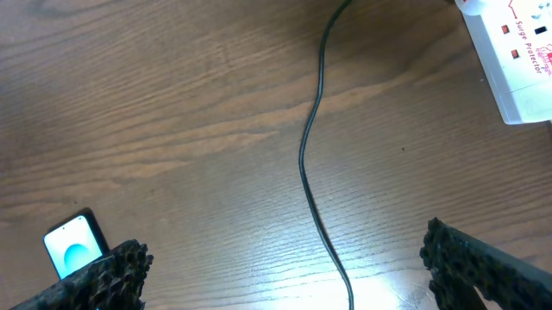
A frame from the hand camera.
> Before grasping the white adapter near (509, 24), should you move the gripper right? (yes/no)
yes
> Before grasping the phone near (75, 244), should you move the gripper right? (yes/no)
no
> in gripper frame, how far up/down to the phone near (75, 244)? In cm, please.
16.8 down
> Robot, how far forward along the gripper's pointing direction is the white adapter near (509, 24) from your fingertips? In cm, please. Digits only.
18.1
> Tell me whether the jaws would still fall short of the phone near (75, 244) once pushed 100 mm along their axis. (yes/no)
yes
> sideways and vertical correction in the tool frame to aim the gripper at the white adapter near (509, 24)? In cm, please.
19.3 to the right, 7.3 up
